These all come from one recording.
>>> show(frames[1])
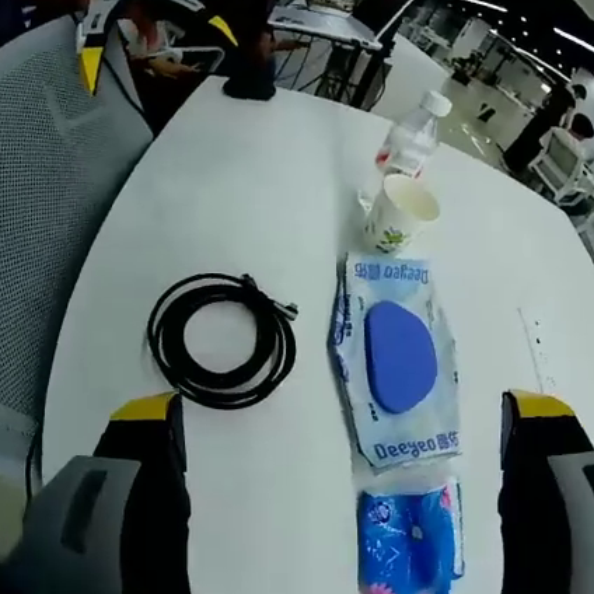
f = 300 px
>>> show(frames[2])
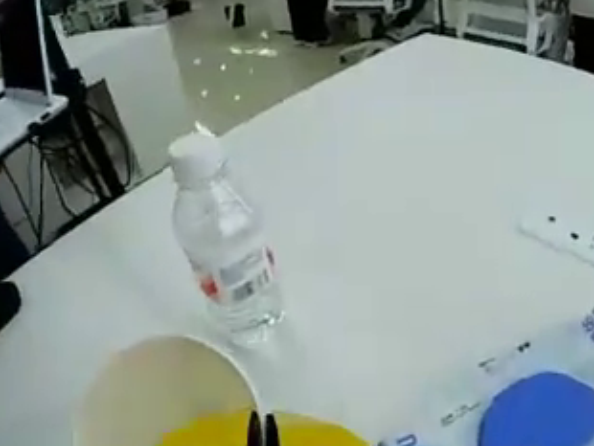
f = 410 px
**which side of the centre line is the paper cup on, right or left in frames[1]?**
Right.

